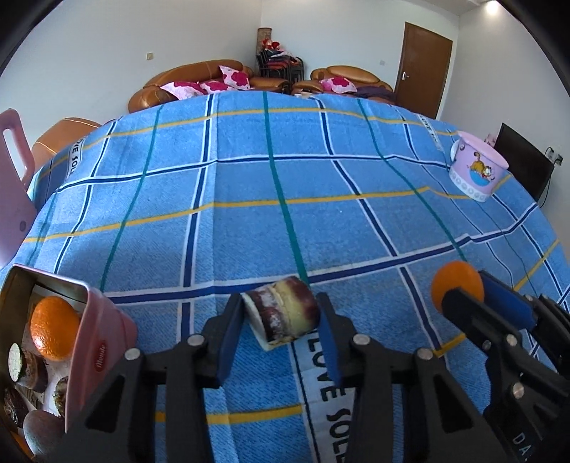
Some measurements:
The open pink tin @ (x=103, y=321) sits 0.079 m from the camera.
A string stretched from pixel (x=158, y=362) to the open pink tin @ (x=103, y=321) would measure 0.046 m.
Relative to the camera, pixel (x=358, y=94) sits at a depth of 2.422 m.
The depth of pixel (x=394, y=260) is 0.154 m.
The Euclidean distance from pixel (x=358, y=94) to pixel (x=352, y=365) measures 3.388 m.
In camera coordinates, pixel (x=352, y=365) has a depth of 0.066 m.
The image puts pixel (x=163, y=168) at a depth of 0.221 m.
